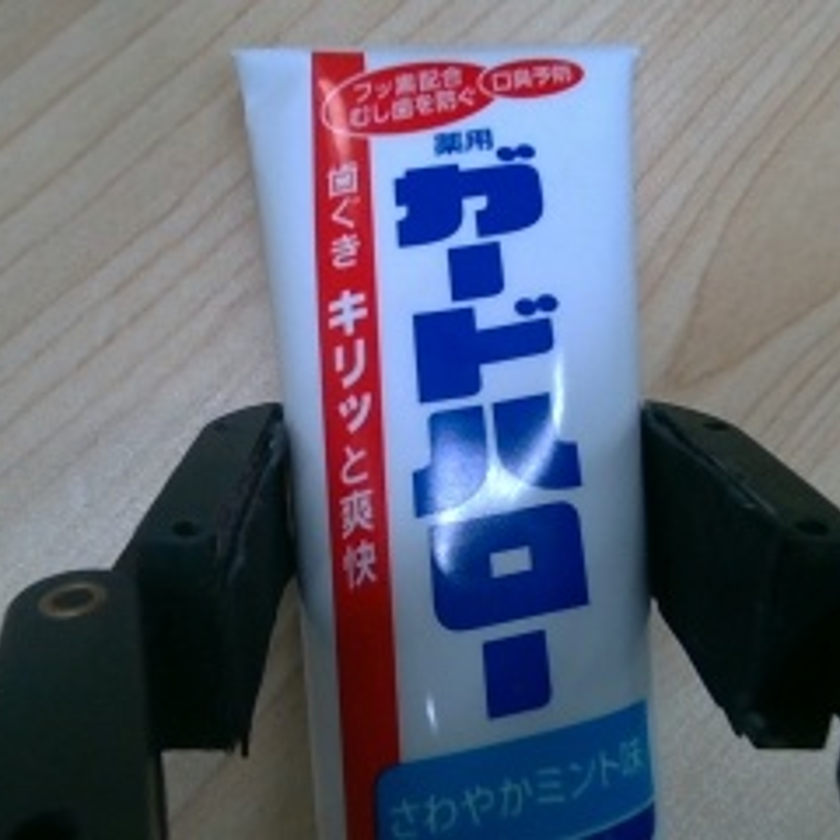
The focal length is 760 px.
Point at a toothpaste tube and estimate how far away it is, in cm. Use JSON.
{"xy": [439, 155], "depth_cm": 8.8}
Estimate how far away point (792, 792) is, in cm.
11.1
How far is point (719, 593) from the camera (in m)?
0.08
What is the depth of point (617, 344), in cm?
8.8
